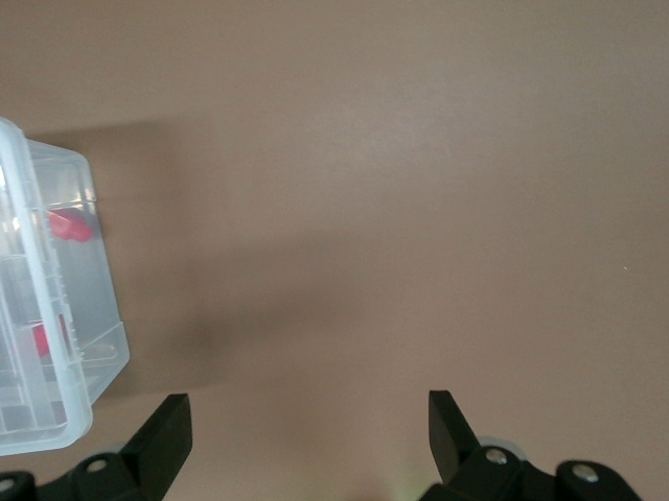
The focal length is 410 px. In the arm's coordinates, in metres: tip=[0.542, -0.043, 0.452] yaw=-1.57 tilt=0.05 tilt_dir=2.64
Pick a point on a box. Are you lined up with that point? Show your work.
Box: at (64, 344)
Where the gripper would land: (333, 244)
Offset right in the image ≈ -0.309 m
Offset up in the image ≈ -0.089 m
Image right, in the arm's axes = (cos(yaw), sin(yaw)) = (cos(-1.57), sin(-1.57)) = (0.001, -1.000)
Image up, in the arm's axes = (-sin(yaw), cos(yaw)) = (1.000, 0.001)
Move = offset right × image right + offset up × image up = -0.309 × (0.001, -1.000) + (-0.089) × (1.000, 0.001) = (-0.089, 0.309) m
Goal = tip + move = (0.542, -0.043) + (-0.089, 0.309) = (0.453, 0.266) m
Distance to move = √((-0.089)² + 0.309²) = 0.322 m
Lined up (within 0.02 m)? 0.322 ≥ 0.02, so no
